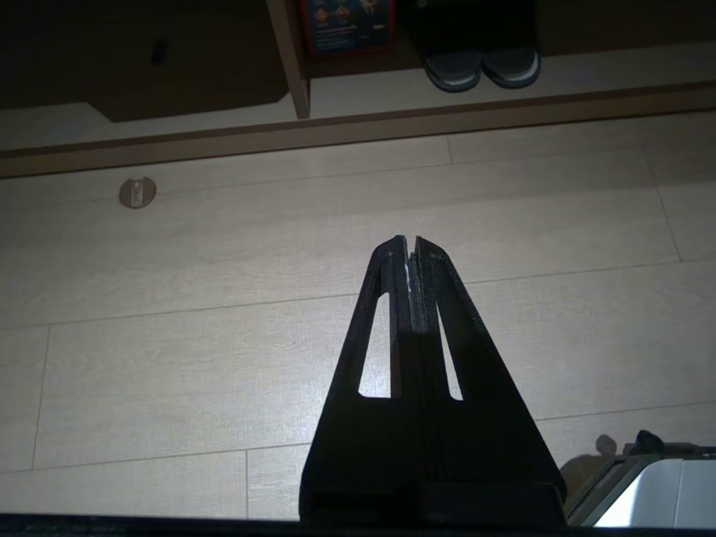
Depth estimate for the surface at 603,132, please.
Approx. 77 cm.
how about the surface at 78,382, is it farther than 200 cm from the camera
No.
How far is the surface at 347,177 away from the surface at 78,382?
Approx. 49 cm.
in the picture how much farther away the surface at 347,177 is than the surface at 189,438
Approx. 12 cm.
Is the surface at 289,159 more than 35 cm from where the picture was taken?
Yes.
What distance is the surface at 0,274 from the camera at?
Approx. 74 cm.
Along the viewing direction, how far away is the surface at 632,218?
Approx. 72 cm.
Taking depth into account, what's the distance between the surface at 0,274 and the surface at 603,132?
Approx. 97 cm.
